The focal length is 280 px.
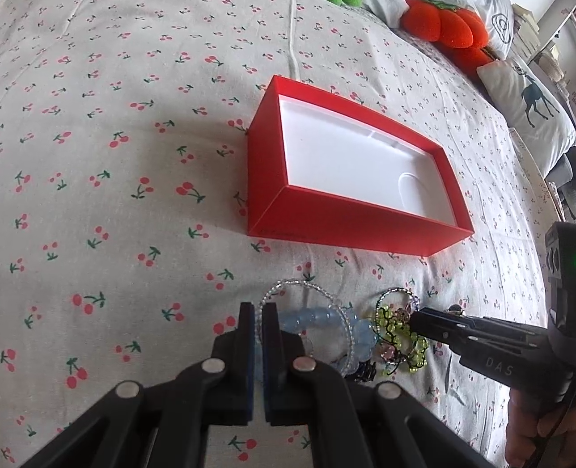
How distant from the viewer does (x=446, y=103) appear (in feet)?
1.323

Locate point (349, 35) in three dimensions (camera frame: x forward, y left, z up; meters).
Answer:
(0.325, -0.100, 0.293)

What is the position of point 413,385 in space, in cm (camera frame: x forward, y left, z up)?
(17.2, -10.0, -11.4)

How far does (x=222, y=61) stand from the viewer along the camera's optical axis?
22.0cm

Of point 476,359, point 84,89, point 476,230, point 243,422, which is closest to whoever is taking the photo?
point 243,422

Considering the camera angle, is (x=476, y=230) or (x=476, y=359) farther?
(x=476, y=230)

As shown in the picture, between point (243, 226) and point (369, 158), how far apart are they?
0.108 meters

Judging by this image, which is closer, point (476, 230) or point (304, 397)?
point (304, 397)

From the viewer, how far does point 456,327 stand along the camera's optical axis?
157mm

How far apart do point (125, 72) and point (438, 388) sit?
379 millimetres

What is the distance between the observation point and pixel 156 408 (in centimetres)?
5.9

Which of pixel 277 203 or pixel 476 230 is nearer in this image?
pixel 277 203

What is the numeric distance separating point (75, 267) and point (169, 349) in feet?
0.228

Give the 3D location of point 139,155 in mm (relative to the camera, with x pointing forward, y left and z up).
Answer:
(155, 95, 53)

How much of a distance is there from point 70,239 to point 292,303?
5.40 inches

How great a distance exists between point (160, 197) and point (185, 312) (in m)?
0.069

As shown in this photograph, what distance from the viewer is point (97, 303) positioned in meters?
0.115

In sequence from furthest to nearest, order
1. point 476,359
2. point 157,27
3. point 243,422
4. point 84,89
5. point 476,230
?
point 476,230 > point 157,27 > point 84,89 > point 476,359 > point 243,422

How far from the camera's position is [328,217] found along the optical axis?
0.152 meters

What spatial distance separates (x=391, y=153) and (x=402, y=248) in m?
0.080

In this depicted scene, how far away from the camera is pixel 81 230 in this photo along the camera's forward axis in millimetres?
124

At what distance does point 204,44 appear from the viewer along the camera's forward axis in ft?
0.733

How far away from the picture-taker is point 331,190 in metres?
0.166
